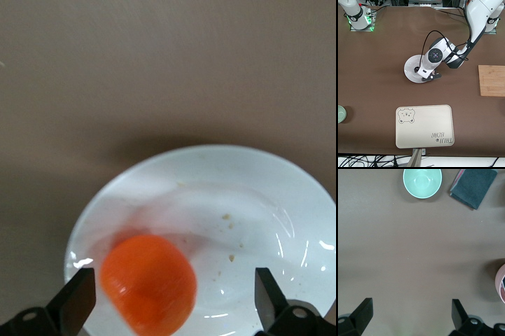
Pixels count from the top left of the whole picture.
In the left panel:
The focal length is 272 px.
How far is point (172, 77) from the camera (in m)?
0.20
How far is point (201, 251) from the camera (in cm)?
24.7
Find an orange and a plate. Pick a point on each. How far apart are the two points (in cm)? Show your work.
Orange: pixel (148, 284), depth ≈ 18.7 cm
Plate: pixel (246, 189), depth ≈ 21.8 cm
Difference across the image ≈ 9.7 cm
Depth difference = 21.8 − 18.7 = 3.1 cm
Distance = √(difference across the image² + depth difference²) = √(9.7² + 3.1²) = 10.2 cm
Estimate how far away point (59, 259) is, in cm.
24.2
